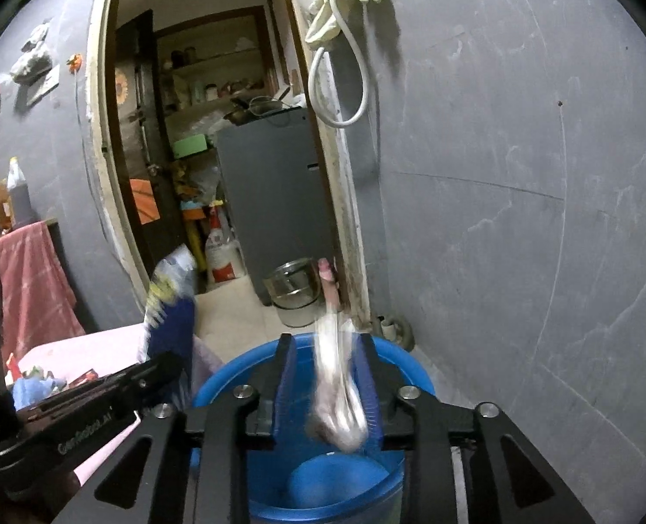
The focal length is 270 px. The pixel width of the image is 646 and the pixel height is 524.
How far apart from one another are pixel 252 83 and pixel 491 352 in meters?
2.164

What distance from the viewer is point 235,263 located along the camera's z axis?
1673 millimetres

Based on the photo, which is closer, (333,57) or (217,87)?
(333,57)

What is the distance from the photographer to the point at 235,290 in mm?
1512

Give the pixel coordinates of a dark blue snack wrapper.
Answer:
(172, 312)

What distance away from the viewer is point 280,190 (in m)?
1.119

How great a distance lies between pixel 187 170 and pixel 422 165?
1.681 m

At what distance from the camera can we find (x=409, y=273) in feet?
2.596

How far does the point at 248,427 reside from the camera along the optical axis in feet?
0.214

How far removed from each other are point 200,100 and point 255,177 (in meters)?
1.180

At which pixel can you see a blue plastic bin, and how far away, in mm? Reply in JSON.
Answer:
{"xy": [409, 366], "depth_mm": 272}

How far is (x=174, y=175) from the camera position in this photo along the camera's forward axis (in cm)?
145.0

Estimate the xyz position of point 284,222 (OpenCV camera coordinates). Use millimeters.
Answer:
(-169, -176, 1166)

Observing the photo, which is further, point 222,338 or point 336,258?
point 222,338

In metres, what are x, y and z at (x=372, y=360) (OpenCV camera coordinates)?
(0.019, 0.038, 0.097)

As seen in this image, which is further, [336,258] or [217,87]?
[217,87]

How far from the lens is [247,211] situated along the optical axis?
1.097m

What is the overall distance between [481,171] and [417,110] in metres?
0.226

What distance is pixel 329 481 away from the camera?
0.325m
